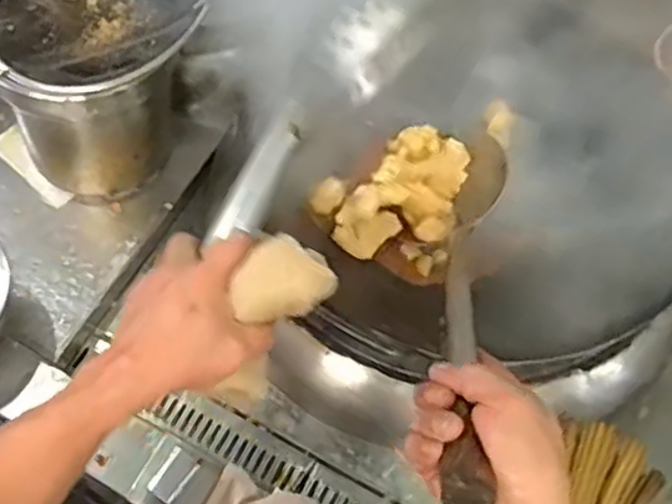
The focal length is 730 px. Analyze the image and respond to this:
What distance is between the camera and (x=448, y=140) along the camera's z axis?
79.0 cm

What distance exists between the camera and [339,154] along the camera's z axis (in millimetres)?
764

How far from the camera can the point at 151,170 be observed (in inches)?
35.96

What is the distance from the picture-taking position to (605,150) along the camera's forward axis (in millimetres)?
751

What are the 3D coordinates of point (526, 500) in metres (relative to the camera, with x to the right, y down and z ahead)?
(0.097, 0.133, 0.416)

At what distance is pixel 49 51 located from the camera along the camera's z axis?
2.480 feet

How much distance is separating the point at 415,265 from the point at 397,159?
0.109 meters

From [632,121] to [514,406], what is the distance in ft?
1.306

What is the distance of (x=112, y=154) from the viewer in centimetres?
83.1

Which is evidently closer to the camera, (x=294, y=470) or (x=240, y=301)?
(x=240, y=301)

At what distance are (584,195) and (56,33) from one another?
1.840ft

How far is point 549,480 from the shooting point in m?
0.414

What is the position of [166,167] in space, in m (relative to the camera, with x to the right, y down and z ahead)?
(-0.219, -0.109, 0.925)

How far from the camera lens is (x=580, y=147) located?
75.9cm

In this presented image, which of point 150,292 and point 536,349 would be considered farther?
point 536,349

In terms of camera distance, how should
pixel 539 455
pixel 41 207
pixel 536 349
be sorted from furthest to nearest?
pixel 41 207, pixel 536 349, pixel 539 455

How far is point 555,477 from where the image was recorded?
16.34 inches

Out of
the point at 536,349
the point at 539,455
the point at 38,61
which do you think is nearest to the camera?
the point at 539,455

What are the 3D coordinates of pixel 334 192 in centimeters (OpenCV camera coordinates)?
(-0.6, -6.0, 77.1)

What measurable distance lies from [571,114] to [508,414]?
1.343 feet

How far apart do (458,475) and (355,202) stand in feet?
1.298

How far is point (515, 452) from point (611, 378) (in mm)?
386
